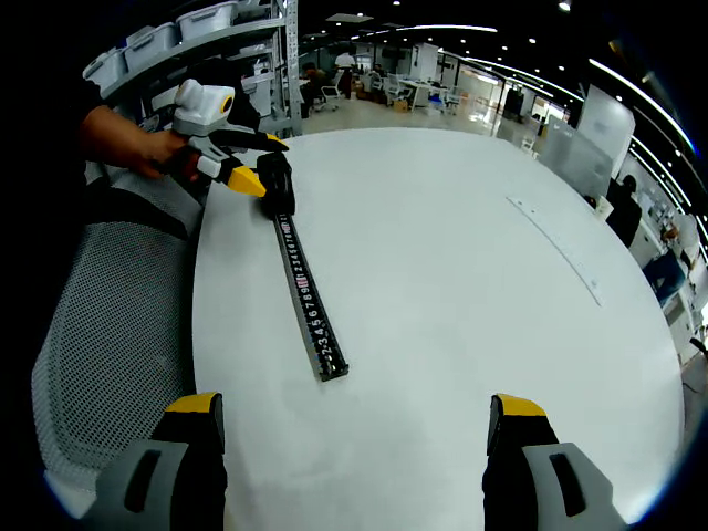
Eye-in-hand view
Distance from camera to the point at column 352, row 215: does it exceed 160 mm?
Yes.

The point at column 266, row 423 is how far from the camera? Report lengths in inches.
6

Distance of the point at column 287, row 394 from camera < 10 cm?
No.

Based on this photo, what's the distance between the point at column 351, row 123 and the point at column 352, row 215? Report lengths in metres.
3.35

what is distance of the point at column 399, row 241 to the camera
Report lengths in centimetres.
29

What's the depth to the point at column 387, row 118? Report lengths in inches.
121

